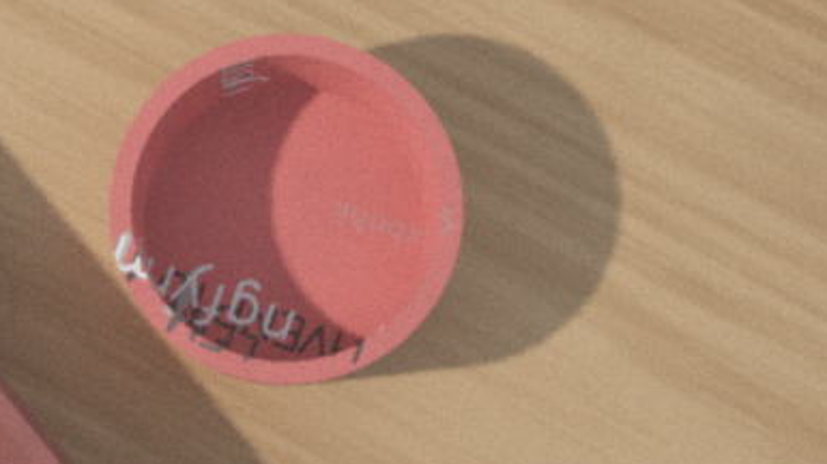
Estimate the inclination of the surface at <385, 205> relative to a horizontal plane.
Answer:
around 0°
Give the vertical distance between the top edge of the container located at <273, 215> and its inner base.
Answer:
around 20 mm
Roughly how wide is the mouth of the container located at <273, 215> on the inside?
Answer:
around 53 mm
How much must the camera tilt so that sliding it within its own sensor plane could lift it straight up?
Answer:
around 80°
